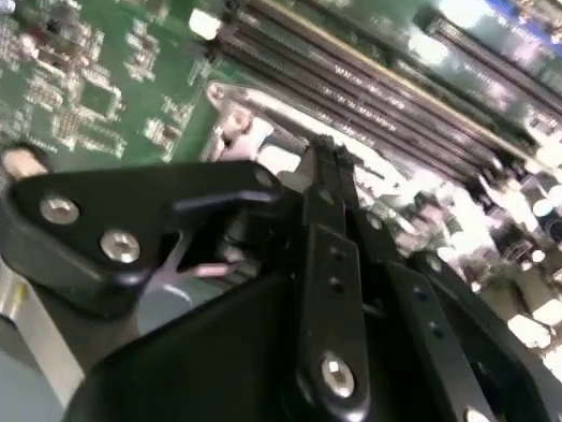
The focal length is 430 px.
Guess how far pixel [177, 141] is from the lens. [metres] 0.197
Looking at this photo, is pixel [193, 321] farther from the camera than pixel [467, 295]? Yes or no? No
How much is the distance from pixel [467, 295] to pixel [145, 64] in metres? 0.149
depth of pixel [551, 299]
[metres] 0.212
